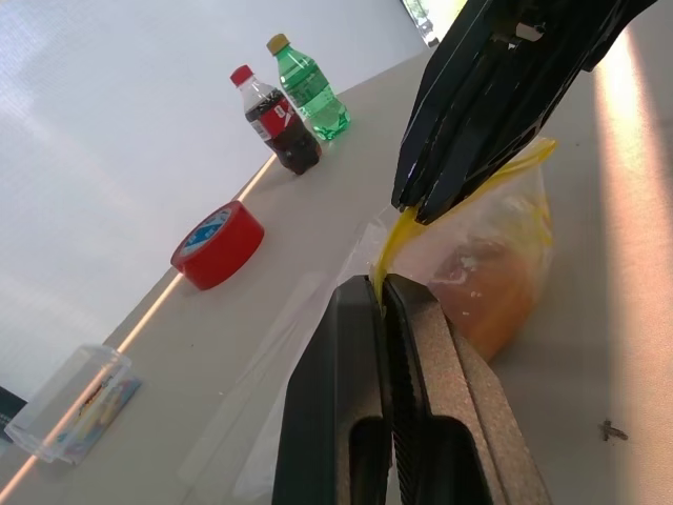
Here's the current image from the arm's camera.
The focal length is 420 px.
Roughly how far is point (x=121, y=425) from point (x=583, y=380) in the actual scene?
353 millimetres.
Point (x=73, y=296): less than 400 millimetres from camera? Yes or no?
No.
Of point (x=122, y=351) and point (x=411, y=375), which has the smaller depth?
Point (x=411, y=375).
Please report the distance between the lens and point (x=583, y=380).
150 millimetres.
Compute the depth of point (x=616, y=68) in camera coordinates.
285 millimetres.
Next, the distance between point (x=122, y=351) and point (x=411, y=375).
509 millimetres.
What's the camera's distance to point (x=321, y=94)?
568 millimetres.
